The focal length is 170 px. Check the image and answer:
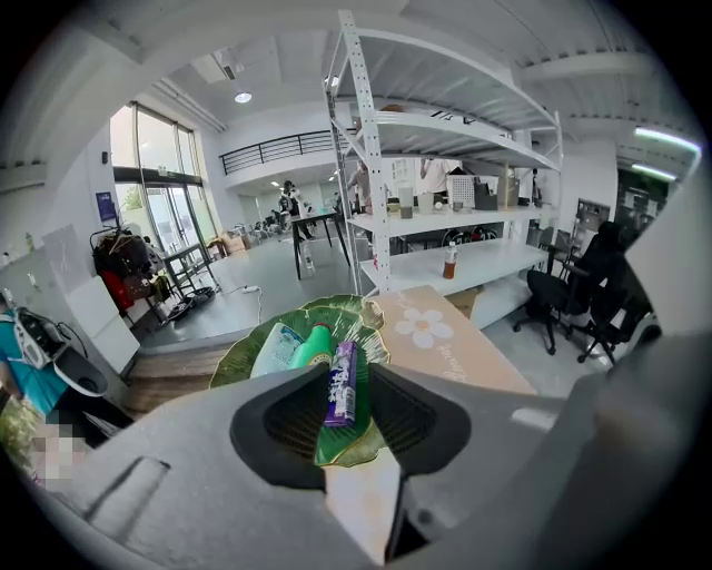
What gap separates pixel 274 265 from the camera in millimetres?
2812

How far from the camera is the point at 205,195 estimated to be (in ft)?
12.513

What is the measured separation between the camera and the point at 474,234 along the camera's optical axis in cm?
160.3

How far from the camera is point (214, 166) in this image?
3.913 meters

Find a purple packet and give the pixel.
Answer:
(342, 389)

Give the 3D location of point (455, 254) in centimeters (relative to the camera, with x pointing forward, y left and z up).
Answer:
(83.7, -56.8, 15.4)

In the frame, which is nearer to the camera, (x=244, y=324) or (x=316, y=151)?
(x=244, y=324)

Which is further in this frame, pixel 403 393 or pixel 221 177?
pixel 221 177

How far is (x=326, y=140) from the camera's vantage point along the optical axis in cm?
504.3

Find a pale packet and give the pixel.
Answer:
(277, 349)

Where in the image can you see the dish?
(239, 362)

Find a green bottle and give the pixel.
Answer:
[310, 349]

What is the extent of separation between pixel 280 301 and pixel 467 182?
1.934 metres

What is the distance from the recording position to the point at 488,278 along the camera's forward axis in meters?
0.926

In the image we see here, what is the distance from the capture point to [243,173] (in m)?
4.835

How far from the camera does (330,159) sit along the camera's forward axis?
17.548 ft

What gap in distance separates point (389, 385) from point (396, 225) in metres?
0.644

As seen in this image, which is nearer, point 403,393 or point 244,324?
point 403,393

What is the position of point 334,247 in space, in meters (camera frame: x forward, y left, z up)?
(3.244, 0.361, 0.680)

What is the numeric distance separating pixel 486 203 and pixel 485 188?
0.305 ft

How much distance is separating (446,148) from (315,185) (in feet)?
19.544
